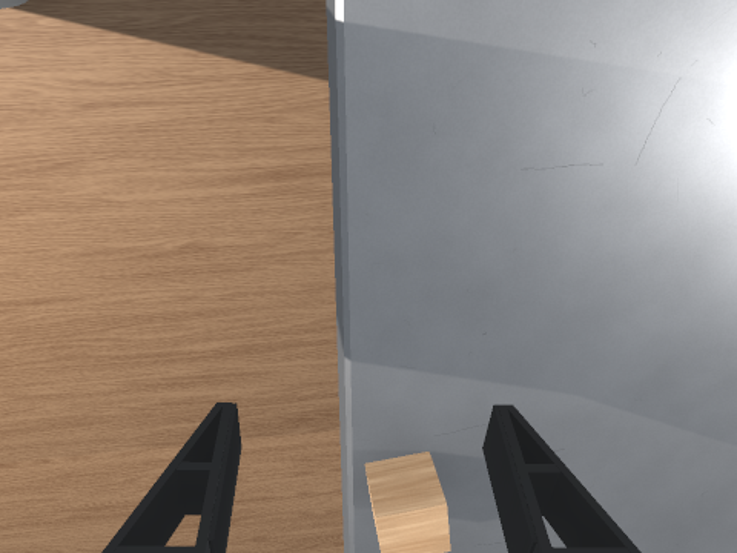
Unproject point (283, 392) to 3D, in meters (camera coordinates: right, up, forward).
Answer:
(-0.148, -0.201, 1.028)

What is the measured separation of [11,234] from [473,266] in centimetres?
83.1

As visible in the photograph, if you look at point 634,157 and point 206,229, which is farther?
point 206,229

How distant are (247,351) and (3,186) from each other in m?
0.43

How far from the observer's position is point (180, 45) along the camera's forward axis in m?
0.75

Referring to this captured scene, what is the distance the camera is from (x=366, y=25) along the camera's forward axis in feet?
0.51

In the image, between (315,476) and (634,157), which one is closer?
(634,157)

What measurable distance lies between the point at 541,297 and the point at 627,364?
50mm

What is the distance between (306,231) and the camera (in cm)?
89.4

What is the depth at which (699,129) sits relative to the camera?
0.19 meters

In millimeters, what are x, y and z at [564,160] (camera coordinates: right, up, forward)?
(59, 35, 184)

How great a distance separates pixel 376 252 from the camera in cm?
18.9

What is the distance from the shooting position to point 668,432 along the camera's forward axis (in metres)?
0.25

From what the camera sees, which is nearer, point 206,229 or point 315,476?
point 206,229

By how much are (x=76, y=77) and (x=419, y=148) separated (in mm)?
723

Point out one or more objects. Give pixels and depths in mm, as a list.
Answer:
- block (409, 504): 212 mm

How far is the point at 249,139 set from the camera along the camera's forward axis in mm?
816

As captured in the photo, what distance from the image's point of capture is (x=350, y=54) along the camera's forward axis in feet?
0.52
